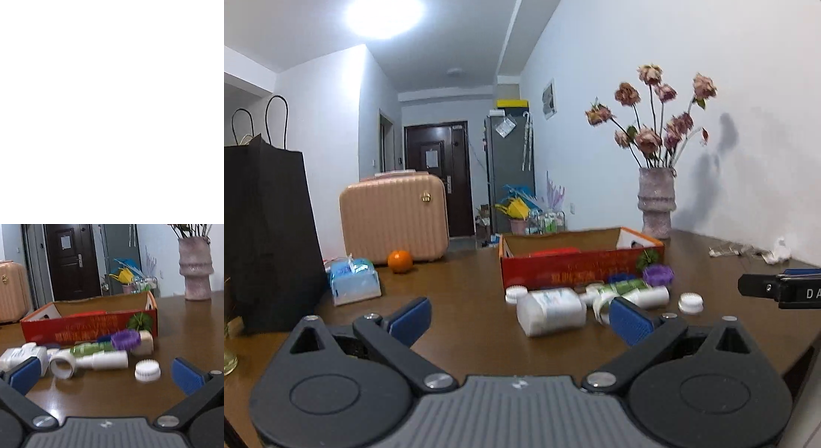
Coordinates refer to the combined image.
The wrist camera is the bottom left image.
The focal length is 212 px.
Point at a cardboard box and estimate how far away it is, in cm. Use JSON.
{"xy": [89, 327], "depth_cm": 48.2}
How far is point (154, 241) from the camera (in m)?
2.252
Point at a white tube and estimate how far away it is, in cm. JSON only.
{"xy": [91, 362], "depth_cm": 36.6}
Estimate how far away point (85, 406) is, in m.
0.274
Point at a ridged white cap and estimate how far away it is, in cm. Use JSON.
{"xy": [147, 369], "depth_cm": 31.7}
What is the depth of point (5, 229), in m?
2.850
